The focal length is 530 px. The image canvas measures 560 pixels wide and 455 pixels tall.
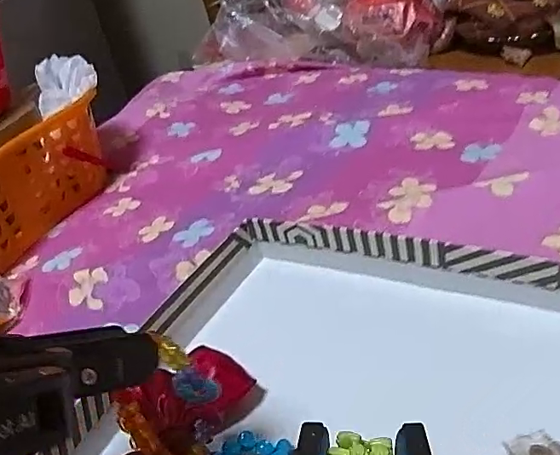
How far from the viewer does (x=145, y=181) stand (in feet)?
1.956

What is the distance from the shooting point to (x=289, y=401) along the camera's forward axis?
27.6cm

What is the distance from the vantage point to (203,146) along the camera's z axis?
2.050 feet

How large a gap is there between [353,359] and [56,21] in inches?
51.31

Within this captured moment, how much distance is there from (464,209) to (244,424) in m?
0.217

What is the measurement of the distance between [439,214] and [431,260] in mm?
77

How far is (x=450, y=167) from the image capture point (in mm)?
442

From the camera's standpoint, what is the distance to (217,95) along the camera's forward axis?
2.493 ft

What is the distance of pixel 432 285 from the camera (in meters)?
0.313

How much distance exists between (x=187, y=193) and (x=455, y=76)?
368mm

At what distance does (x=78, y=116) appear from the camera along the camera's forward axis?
561 mm

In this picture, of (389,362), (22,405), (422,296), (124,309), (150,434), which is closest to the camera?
(22,405)

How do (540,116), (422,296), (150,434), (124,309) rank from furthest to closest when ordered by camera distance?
(540,116)
(124,309)
(422,296)
(150,434)

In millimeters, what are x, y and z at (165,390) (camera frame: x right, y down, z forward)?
(-59, 80, 250)

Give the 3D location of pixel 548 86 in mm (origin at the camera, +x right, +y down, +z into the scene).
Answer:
(307, -177, 547)

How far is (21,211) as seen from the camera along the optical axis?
1.782ft

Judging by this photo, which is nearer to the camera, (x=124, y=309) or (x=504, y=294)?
(x=504, y=294)

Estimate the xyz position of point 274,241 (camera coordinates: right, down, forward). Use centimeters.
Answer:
(-0.4, 1.0, 37.6)

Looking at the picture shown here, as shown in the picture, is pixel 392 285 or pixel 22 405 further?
pixel 392 285

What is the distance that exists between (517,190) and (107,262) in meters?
0.357

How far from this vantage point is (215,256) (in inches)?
14.01

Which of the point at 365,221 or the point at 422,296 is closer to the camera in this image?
the point at 422,296

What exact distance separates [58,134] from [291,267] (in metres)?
0.339
